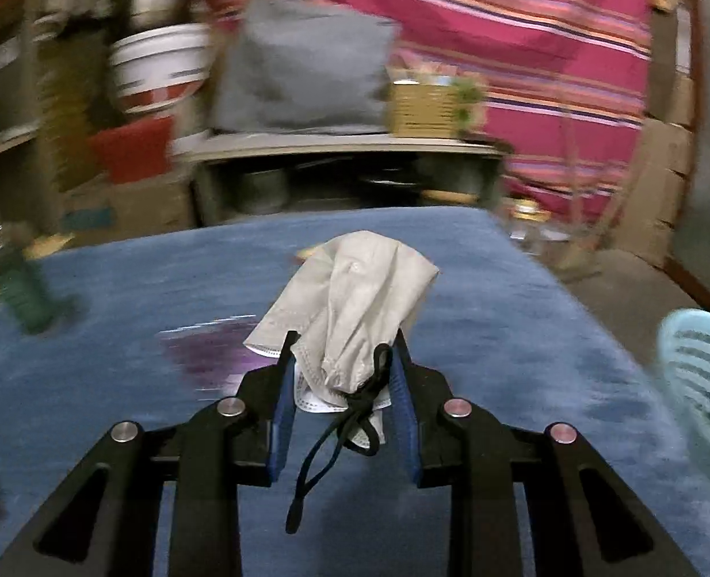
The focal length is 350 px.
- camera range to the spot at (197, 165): 721 mm
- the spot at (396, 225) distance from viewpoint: 455 mm
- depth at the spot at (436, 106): 734 mm
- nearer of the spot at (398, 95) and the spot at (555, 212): the spot at (398, 95)
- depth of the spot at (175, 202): 631 mm
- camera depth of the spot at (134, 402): 229 mm
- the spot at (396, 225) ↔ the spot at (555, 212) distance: 1181 mm
